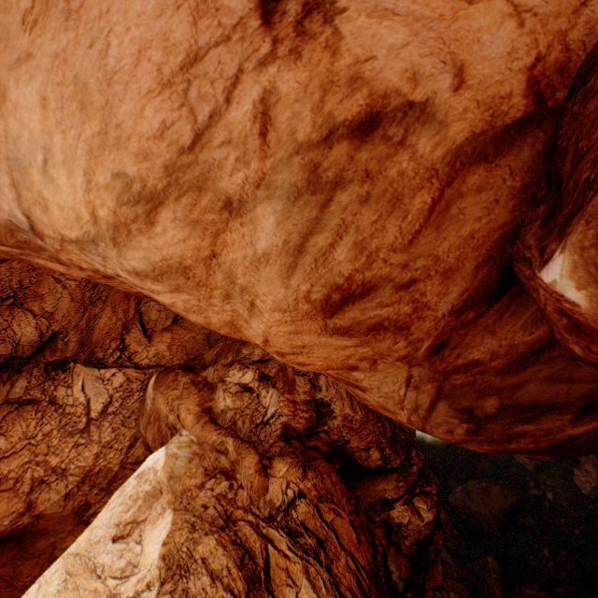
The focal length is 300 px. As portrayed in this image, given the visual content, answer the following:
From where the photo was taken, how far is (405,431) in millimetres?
18031

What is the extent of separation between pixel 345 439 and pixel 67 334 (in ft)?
53.7

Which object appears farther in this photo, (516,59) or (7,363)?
(7,363)

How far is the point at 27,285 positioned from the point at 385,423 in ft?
72.8

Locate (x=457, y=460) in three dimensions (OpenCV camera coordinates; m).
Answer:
(14.53, 14.79, 27.44)

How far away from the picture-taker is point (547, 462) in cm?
2116

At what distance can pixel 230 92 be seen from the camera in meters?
4.80

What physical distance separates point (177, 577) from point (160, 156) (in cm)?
1063

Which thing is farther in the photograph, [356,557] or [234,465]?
[234,465]

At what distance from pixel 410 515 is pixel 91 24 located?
18.0 metres

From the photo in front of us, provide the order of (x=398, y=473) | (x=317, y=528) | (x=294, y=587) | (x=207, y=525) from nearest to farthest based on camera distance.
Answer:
(x=294, y=587) < (x=207, y=525) < (x=317, y=528) < (x=398, y=473)

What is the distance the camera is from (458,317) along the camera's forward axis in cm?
593

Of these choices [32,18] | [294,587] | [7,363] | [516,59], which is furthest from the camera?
[7,363]

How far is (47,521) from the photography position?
13.7 meters

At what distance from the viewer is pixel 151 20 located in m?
4.69

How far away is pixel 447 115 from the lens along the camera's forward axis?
4312 millimetres

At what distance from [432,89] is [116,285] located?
14915 millimetres

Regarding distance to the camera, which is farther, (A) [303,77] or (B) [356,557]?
(B) [356,557]

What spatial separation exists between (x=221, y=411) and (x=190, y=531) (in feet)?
14.7

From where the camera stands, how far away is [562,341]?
5.10 m

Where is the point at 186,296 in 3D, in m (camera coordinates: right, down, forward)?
(-2.58, -0.05, 6.84)

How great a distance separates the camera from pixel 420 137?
441cm

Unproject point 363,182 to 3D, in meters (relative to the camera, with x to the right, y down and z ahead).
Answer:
(1.04, -1.86, 4.79)
